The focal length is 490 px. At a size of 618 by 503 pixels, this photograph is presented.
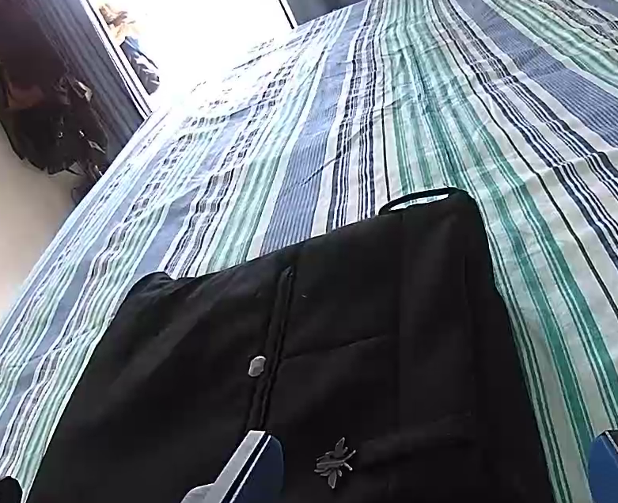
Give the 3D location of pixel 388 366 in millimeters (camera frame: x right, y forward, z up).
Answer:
(32, 195, -47)

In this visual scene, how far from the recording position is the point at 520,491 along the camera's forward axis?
0.484 ft

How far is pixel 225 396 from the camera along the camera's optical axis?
0.770ft

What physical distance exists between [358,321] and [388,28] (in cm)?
99.7

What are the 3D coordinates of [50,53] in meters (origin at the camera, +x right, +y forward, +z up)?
(-1.391, 2.129, 1.023)

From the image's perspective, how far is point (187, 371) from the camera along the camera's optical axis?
264 millimetres

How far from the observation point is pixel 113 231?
0.764 m

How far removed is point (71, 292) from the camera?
0.664 meters

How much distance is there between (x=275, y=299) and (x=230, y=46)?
3.152 meters

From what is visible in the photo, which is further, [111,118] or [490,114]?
[111,118]

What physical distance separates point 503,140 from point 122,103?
9.167 ft

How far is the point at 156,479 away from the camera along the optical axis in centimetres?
22.1

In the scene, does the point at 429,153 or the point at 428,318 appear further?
the point at 429,153

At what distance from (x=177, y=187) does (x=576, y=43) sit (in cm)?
63.6

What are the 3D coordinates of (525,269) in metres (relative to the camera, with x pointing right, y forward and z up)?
(0.130, 0.275, -0.010)

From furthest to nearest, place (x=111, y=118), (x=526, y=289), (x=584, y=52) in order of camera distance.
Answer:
(x=111, y=118) → (x=584, y=52) → (x=526, y=289)

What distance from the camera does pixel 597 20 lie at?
0.623 metres

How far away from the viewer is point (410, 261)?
22.9 centimetres

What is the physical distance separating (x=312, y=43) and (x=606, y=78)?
3.049 feet

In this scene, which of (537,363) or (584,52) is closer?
(537,363)

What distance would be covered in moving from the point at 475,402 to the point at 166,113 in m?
1.430

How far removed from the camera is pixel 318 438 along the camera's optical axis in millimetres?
189

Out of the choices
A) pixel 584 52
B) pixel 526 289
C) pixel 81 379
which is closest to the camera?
pixel 526 289
